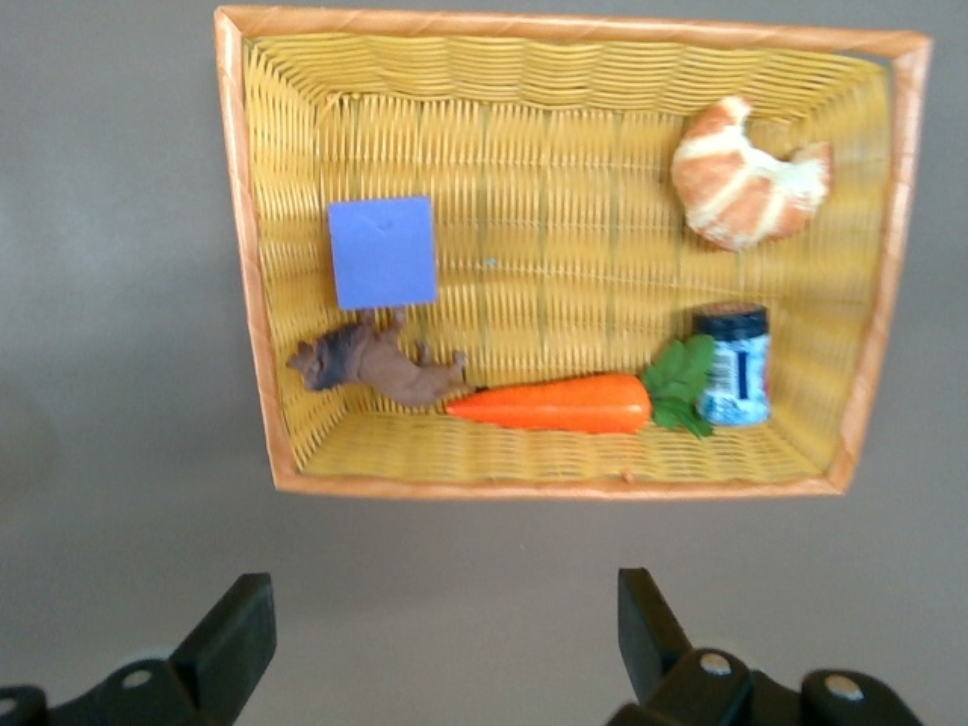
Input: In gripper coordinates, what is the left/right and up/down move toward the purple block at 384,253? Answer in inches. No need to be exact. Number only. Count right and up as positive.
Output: [-2, 4]
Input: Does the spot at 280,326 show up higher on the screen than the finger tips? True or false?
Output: true
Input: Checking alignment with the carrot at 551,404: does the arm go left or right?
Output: right
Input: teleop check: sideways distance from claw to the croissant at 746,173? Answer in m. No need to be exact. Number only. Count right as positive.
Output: 0.17
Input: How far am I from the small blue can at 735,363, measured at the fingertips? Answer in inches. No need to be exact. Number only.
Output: 12
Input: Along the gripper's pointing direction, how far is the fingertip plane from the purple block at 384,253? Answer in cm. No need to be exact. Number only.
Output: 20
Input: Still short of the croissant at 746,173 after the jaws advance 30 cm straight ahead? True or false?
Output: false
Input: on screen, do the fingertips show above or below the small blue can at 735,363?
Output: below
